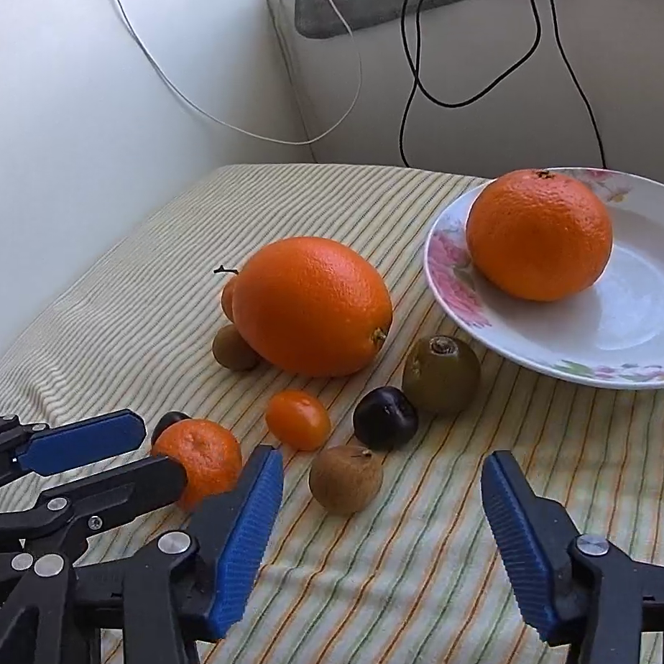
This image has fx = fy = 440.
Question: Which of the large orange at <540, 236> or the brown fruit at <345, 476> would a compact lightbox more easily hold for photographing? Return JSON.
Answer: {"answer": "the brown fruit"}

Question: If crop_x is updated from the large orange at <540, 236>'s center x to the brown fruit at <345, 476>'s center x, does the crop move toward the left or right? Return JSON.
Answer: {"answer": "left"}

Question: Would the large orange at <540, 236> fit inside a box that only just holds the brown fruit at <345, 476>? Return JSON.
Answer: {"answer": "no"}

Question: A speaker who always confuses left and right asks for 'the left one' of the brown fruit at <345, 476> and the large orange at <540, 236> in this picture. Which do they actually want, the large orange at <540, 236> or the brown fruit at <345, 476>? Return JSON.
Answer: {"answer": "the large orange"}

